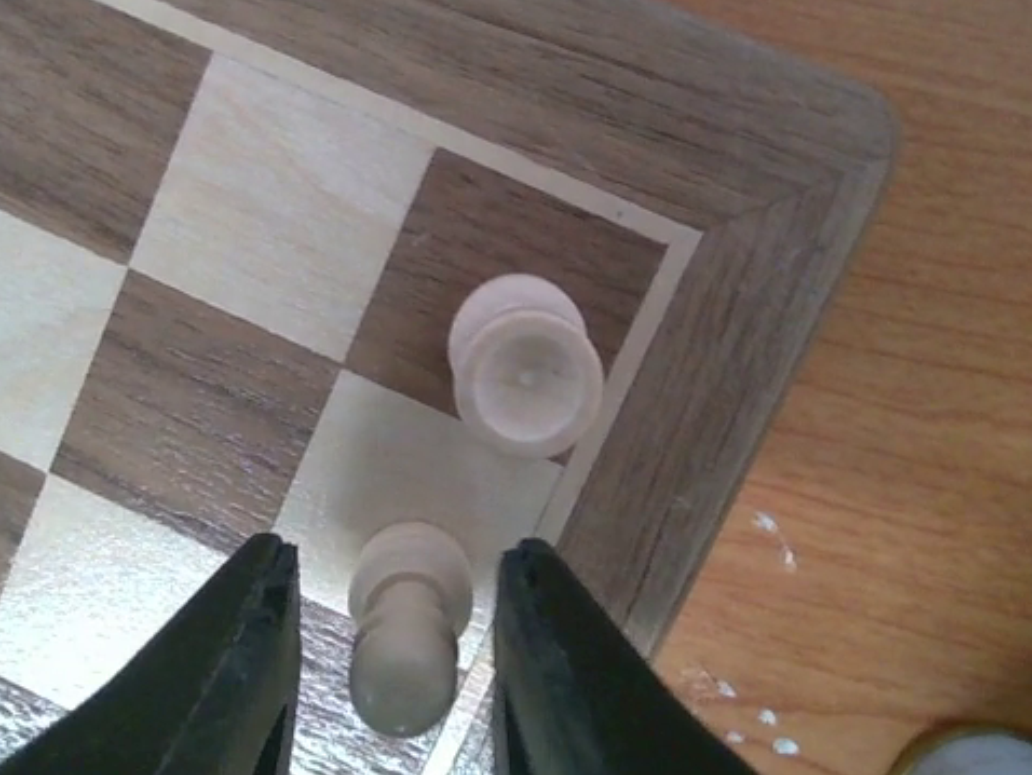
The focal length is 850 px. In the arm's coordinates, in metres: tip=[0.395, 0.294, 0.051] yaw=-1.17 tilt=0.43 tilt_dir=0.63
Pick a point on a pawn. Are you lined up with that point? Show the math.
Pawn: at (521, 357)
Where the gripper would land: (407, 570)
Error right in the picture ≈ 0.012 m
Error up in the picture ≈ 0.026 m
Picture right, in the arm's axes = (cos(yaw), sin(yaw)) = (cos(-1.17), sin(-1.17)) = (0.390, -0.921)
Picture up, in the arm's axes = (-sin(yaw), cos(yaw)) = (0.921, 0.390)
Move = error right × picture right + error up × picture up = 0.012 × (0.390, -0.921) + 0.026 × (0.921, 0.390) = (0.029, -0.001) m
Target = tip + move = (0.395, 0.294) + (0.029, -0.001) = (0.424, 0.293) m
Length of the move = √(0.029² + (-0.001)²) = 0.029 m
Lined up (within 0.02 m)? 0.029 ≥ 0.02, so no
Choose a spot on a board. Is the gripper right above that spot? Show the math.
Board: at (89, 264)
Where the gripper would land: (407, 570)
Error right in the picture ≈ -0.042 m
Error up in the picture ≈ 0.034 m
Picture right, in the arm's axes = (cos(yaw), sin(yaw)) = (cos(-1.17), sin(-1.17)) = (0.390, -0.921)
Picture up, in the arm's axes = (-sin(yaw), cos(yaw)) = (0.921, 0.390)
Move = error right × picture right + error up × picture up = -0.042 × (0.390, -0.921) + 0.034 × (0.921, 0.390) = (0.015, 0.052) m
Target = tip + move = (0.395, 0.294) + (0.015, 0.052) = (0.410, 0.346) m
Length of the move = √(0.015² + 0.052²) = 0.054 m
Lined up (within 0.02 m)? 0.054 ≥ 0.02, so no
